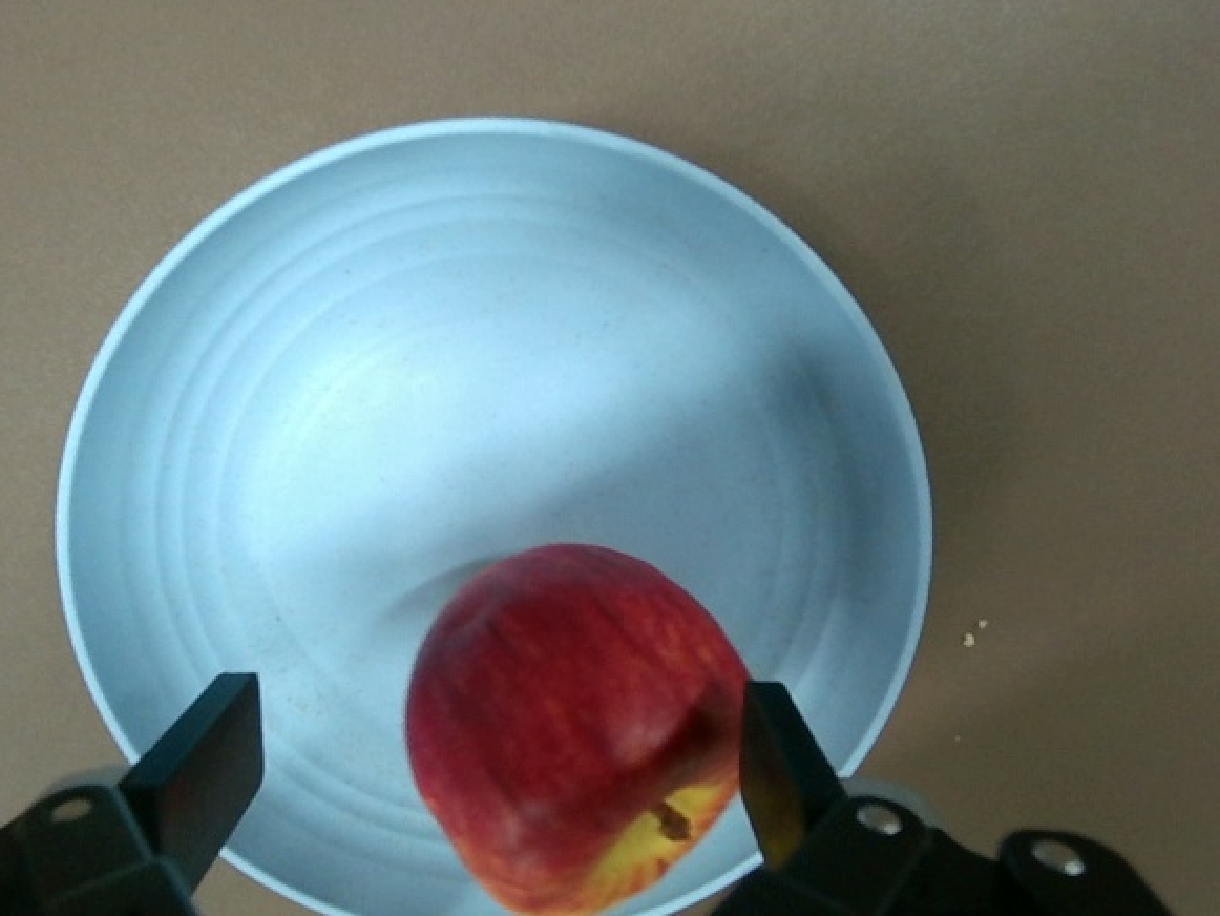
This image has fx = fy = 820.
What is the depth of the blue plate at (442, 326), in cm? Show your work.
Real size: about 19.4 cm
Edges: (83, 669), (879, 342)
Size in pixels = sqrt((879 - 83)^2 + (669 - 342)^2) = 861 px
Depth = focal length * real size / size in pixels = 820 * 19.4 / 861 = 18.5 cm
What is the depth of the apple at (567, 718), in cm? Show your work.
Real size: about 6.5 cm
Edges: (458, 593), (686, 854)
Size in pixels = sqrt((686 - 458)^2 + (854 - 593)^2) = 347 px
Depth = focal length * real size / size in pixels = 820 * 6.5 / 347 = 15.4 cm
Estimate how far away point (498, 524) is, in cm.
20.6
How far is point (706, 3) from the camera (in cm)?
18.8
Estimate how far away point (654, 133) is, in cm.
19.3
